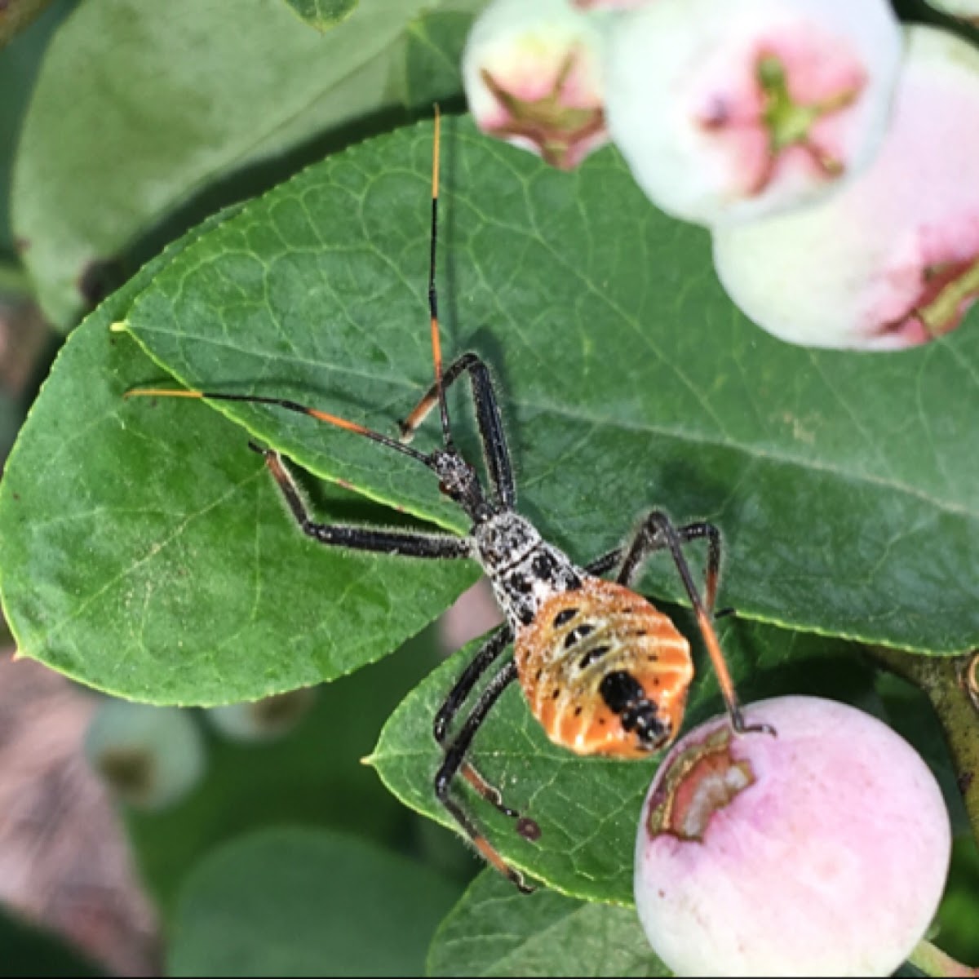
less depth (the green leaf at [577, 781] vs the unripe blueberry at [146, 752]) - The green leaf
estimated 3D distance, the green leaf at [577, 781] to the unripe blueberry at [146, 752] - 0.06 meters
